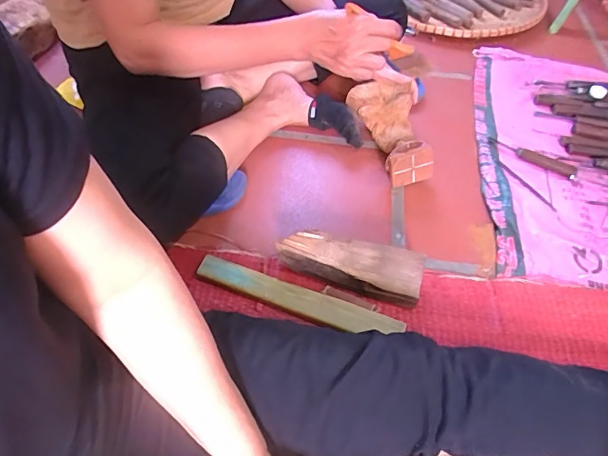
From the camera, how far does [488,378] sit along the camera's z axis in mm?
435

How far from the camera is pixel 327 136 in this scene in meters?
0.77

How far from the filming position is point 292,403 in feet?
1.34

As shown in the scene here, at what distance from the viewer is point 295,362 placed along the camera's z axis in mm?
415

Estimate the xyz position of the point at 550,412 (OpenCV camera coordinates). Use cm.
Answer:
(25.6, 19.2, 43.4)

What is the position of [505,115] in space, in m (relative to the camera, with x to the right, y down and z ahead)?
(0.400, -0.223, 0.834)

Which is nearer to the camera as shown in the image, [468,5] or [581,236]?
[581,236]

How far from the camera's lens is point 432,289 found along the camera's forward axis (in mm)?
603

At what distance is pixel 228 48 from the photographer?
57.5cm

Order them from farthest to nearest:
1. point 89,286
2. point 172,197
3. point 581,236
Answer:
point 581,236 > point 172,197 > point 89,286

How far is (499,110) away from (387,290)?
1.662ft

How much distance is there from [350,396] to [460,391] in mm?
111

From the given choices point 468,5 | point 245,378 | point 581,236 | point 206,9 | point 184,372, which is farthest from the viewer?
point 468,5

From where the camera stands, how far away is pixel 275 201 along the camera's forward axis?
69.1 cm

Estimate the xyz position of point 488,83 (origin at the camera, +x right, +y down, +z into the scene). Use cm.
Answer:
(37.8, -29.6, 86.3)

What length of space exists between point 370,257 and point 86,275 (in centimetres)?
35.5

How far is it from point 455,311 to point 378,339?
19.5cm

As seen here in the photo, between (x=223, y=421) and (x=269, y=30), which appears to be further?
(x=269, y=30)

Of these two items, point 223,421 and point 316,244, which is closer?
point 223,421

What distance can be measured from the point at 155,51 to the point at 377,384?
1.621 ft

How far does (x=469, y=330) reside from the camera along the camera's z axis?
1.841 ft

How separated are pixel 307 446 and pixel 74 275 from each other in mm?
261

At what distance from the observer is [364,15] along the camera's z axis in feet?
1.78
